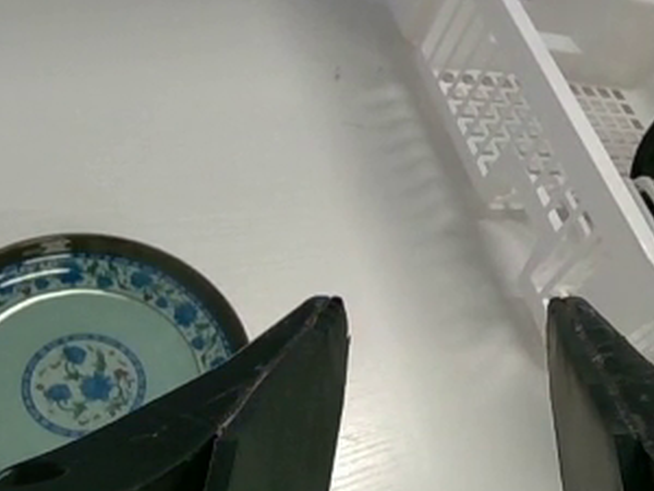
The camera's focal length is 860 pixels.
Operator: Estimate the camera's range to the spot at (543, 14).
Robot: Somewhere near 75.2 centimeters.
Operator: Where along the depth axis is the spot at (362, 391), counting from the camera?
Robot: It's about 49.1 centimeters away.
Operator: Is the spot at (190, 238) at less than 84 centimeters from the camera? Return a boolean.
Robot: true
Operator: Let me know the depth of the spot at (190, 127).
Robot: 56.7 centimeters, roughly.
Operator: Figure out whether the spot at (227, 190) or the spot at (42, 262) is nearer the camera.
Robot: Should be the spot at (42, 262).
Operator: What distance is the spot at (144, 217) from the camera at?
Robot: Looks like 51.2 centimeters.
